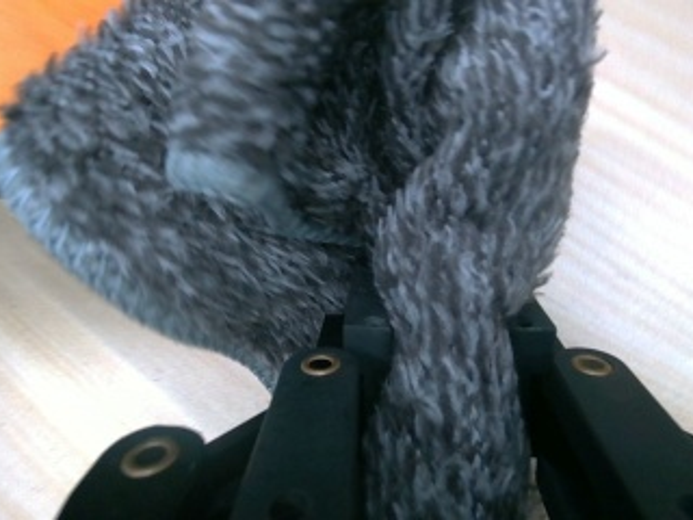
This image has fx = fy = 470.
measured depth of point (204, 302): 10.5 centimetres
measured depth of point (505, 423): 6.9 centimetres
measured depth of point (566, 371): 6.8 centimetres
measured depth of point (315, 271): 10.5 centimetres
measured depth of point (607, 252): 16.6 centimetres
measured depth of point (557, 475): 6.6 centimetres
